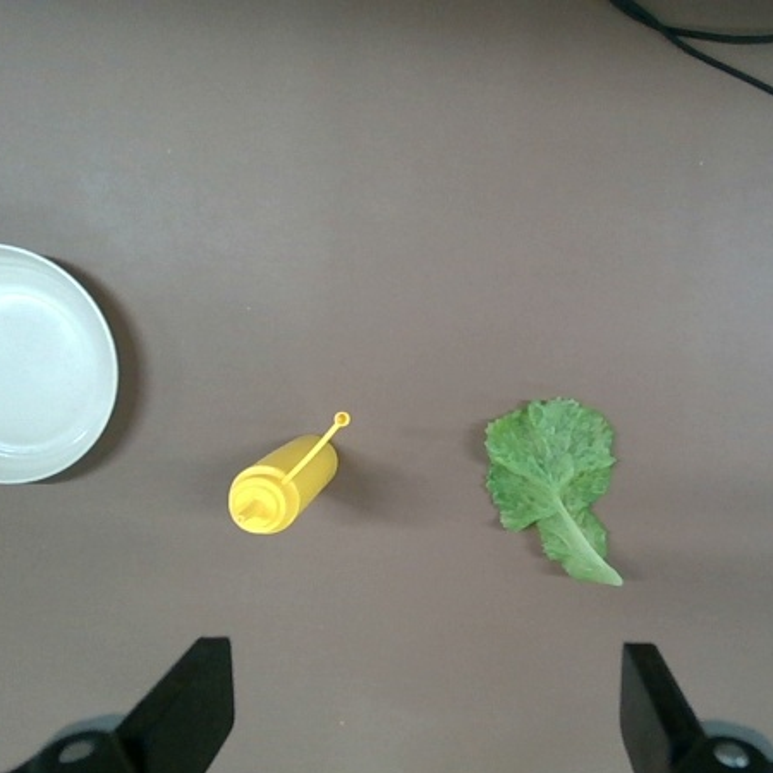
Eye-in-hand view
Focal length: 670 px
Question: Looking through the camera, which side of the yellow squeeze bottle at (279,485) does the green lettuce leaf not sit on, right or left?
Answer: left

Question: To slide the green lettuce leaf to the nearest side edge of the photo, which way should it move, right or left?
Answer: right

